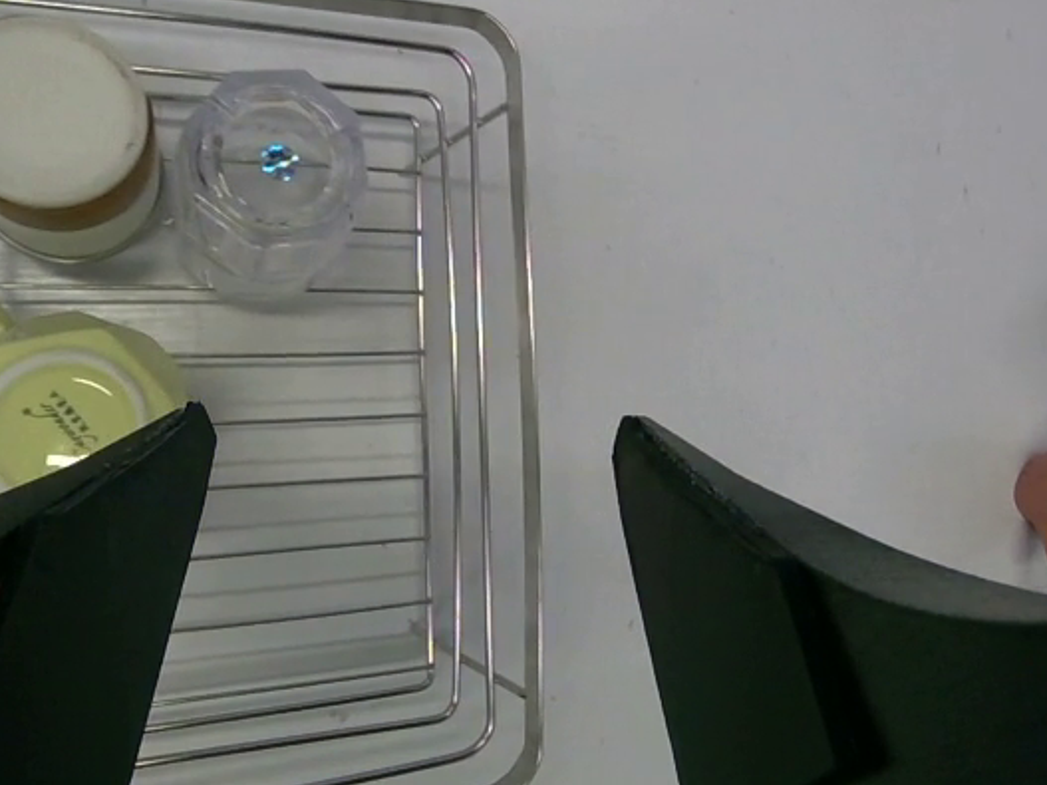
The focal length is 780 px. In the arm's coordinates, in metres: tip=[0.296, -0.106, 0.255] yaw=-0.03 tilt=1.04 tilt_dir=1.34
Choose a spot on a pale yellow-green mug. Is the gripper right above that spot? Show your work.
Pale yellow-green mug: at (48, 422)
Going straight down, the gripper lands at: (269, 432)
Offset right in the picture ≈ -0.079 m
Offset up in the picture ≈ 0.001 m
Picture right, in the arm's axes = (cos(yaw), sin(yaw)) = (cos(-0.03), sin(-0.03)) = (1.000, -0.030)
Picture up, in the arm's axes = (-sin(yaw), cos(yaw)) = (0.030, 1.000)
Move = offset right · picture right + offset up · picture up = -0.079 · (1.000, -0.030) + 0.001 · (0.030, 1.000) = (-0.079, 0.003) m
New position = tip + move = (0.296, -0.106) + (-0.079, 0.003) = (0.217, -0.103) m
Distance to move = √((-0.079)² + 0.003²) = 0.079 m
Lined up (within 0.02 m)? 0.079 ≥ 0.02, so no
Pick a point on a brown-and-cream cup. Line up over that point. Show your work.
Brown-and-cream cup: at (44, 134)
Going straight down, the gripper lands at: (269, 432)
Offset right in the picture ≈ -0.090 m
Offset up in the picture ≈ 0.094 m
Picture right, in the arm's axes = (cos(yaw), sin(yaw)) = (cos(-0.03), sin(-0.03)) = (1.000, -0.030)
Picture up, in the arm's axes = (-sin(yaw), cos(yaw)) = (0.030, 1.000)
Move = offset right · picture right + offset up · picture up = -0.090 · (1.000, -0.030) + 0.094 · (0.030, 1.000) = (-0.087, 0.097) m
New position = tip + move = (0.296, -0.106) + (-0.087, 0.097) = (0.209, -0.009) m
Distance to move = √((-0.087)² + 0.097²) = 0.130 m
Lined up before moving (within 0.02 m)? 0.130 ≥ 0.02, so no
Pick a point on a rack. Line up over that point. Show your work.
Rack: at (495, 253)
Going straight down, the gripper lands at: (269, 432)
Offset right in the picture ≈ 0.116 m
Offset up in the picture ≈ 0.098 m
Picture right, in the arm's axes = (cos(yaw), sin(yaw)) = (cos(-0.03), sin(-0.03)) = (1.000, -0.030)
Picture up, in the arm's axes = (-sin(yaw), cos(yaw)) = (0.030, 1.000)
Move = offset right · picture right + offset up · picture up = 0.116 · (1.000, -0.030) + 0.098 · (0.030, 1.000) = (0.119, 0.095) m
New position = tip + move = (0.296, -0.106) + (0.119, 0.095) = (0.415, -0.011) m
Distance to move = √(0.119² + 0.095²) = 0.152 m
Lined up before moving (within 0.02 m)? 0.152 ≥ 0.02, so no
